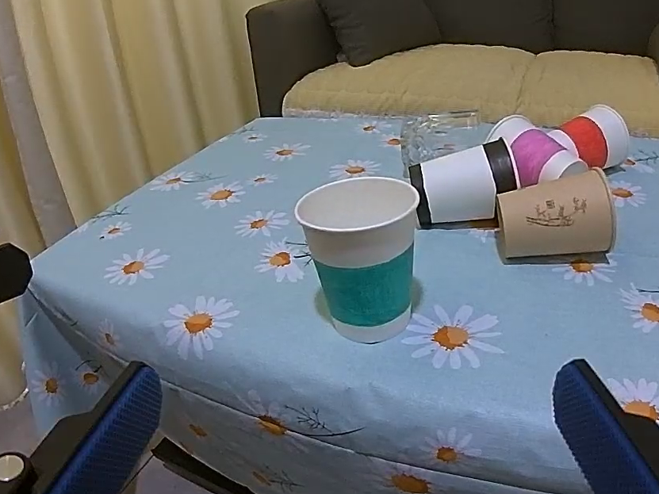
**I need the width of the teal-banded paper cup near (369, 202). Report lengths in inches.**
~2.4 inches

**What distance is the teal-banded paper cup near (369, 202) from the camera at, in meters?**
~0.305 meters

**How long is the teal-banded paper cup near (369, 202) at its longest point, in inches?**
~4.1 inches

